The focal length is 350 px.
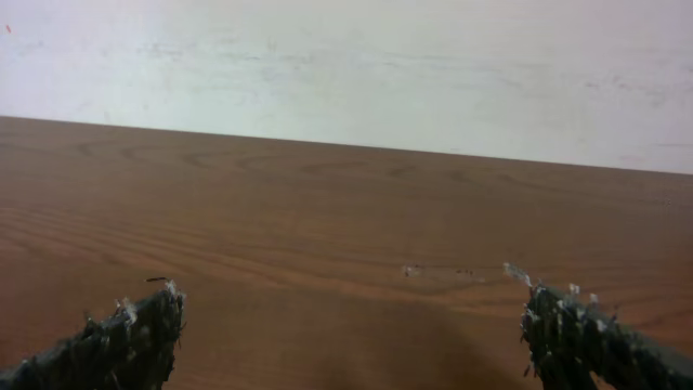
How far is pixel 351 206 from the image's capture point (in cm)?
45.5

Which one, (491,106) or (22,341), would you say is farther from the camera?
(491,106)

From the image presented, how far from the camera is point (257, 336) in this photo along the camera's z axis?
283 mm

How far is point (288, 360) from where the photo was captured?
0.266 metres

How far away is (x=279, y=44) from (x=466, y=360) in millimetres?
508

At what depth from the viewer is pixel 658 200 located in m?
0.492

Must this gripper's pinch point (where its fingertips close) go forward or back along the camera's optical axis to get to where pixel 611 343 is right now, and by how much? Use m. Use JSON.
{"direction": "back", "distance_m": 0.029}

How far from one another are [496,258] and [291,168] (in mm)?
314

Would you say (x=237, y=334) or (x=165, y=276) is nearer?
(x=237, y=334)

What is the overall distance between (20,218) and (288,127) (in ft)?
1.266

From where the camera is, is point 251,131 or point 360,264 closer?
point 360,264

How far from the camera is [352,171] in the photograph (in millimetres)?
538

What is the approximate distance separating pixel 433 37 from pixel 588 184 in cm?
32.3

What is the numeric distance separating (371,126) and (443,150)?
130 mm

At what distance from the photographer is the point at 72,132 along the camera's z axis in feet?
2.085

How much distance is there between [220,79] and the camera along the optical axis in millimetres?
604

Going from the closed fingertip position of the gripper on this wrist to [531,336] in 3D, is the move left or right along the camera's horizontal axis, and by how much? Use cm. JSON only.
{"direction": "right", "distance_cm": 5.1}

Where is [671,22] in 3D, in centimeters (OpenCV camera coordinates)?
(44.6, -23.2, 47.5)

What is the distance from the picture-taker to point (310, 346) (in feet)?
0.909

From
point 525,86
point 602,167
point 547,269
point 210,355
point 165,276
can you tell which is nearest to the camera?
point 210,355

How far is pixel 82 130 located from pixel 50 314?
1.571 ft

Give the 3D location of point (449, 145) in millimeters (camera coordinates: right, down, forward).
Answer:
(183, -81, 602)

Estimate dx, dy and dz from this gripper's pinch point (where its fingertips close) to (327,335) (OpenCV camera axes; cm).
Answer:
(-1.3, 8.1, 19.2)

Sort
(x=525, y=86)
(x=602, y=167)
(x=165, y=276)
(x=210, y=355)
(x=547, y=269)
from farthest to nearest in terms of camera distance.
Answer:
(x=602, y=167), (x=525, y=86), (x=547, y=269), (x=165, y=276), (x=210, y=355)

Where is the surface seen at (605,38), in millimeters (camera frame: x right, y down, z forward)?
(373, -219, 493)

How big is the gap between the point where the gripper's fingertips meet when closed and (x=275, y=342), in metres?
0.209

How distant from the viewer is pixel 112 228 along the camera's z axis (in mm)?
397
